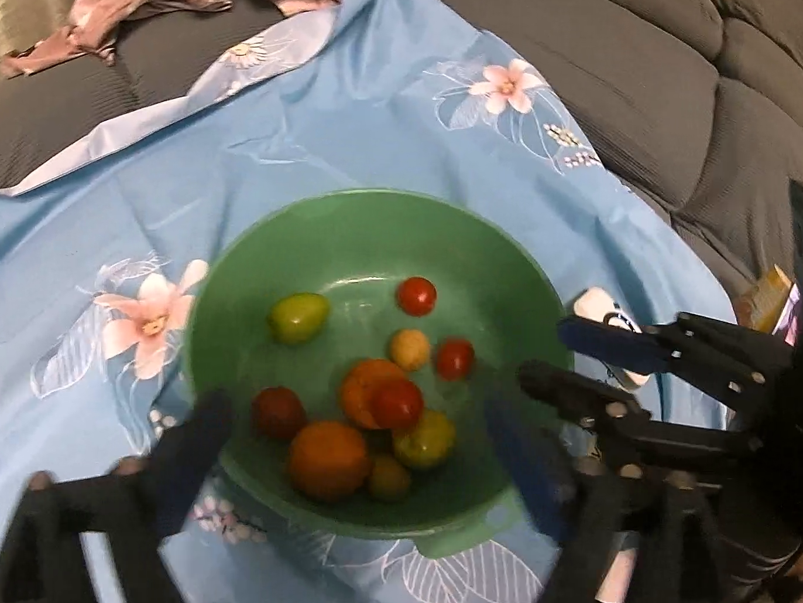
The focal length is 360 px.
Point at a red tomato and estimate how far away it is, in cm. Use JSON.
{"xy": [415, 295], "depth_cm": 25.3}
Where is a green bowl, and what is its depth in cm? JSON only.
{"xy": [347, 247], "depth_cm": 25.6}
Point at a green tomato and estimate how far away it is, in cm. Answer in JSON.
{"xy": [298, 316], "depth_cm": 23.3}
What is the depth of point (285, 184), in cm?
35.7
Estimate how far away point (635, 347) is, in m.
0.126
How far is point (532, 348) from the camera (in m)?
0.201
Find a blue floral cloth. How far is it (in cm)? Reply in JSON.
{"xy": [84, 318], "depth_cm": 21.3}
